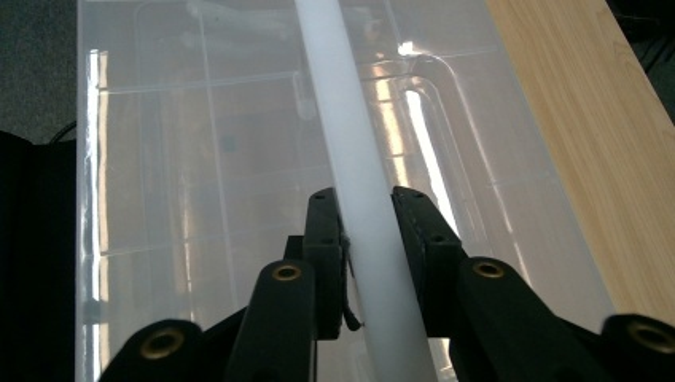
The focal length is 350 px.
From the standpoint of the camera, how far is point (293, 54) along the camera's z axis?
13.97 inches

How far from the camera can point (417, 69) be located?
37.0 cm

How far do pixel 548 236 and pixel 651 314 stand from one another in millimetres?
112

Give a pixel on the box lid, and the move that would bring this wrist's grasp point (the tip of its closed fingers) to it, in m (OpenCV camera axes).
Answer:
(199, 159), offset (-0.131, -0.037, 0.197)

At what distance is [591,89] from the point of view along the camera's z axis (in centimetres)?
39.0

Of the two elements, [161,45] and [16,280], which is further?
[161,45]

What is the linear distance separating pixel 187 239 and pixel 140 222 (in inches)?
1.64

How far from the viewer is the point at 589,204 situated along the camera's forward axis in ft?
1.13

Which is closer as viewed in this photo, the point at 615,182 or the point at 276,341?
the point at 276,341

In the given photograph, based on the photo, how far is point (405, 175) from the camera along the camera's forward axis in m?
0.33

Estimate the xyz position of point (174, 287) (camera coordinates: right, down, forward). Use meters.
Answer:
(-0.129, 0.076, 0.275)

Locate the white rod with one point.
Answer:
[351, 136]

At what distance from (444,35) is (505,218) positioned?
0.22 metres

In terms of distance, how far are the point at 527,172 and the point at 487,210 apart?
0.06m

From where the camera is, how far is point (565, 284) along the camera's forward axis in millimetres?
315

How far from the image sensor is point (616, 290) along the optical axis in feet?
1.04

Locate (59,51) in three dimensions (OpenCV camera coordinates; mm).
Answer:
(-826, -420, 1024)

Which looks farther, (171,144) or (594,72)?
(594,72)

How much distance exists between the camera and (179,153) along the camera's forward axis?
31.0 centimetres
